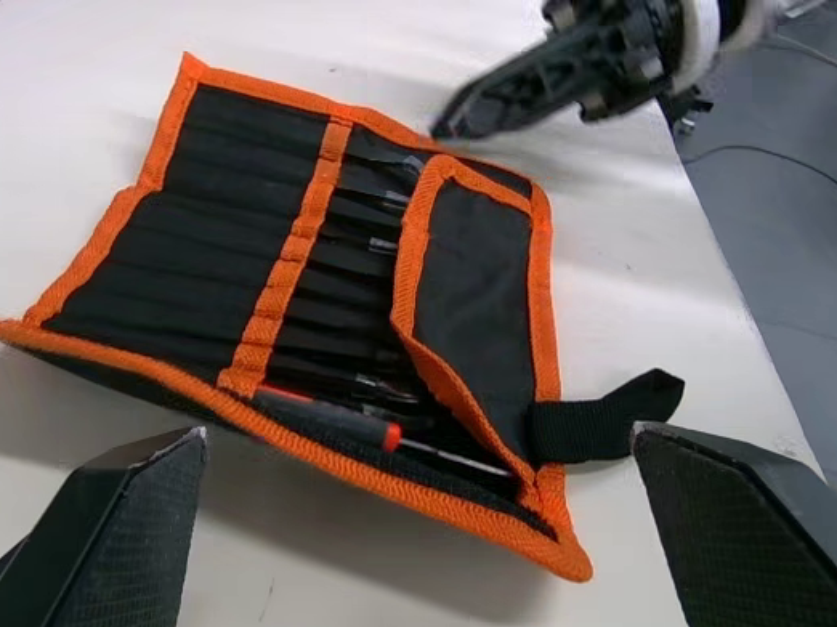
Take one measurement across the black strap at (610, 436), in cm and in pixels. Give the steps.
True span ≈ 1.9 cm
Edge pixels: (601, 399), (617, 459)
Span in pixels = sqrt((617 - 601)^2 + (459 - 399)^2) = 62 px
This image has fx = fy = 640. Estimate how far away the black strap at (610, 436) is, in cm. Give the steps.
Distance = focal length * true span / span in pixels = 640 * 1.9 / 62 = 19.6 cm
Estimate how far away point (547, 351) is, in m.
0.221
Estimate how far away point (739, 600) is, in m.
0.072
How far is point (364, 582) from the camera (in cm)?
15.5
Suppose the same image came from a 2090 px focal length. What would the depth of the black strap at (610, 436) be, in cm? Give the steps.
Distance = focal length * true span / span in pixels = 2090 * 1.9 / 62 = 64.0 cm
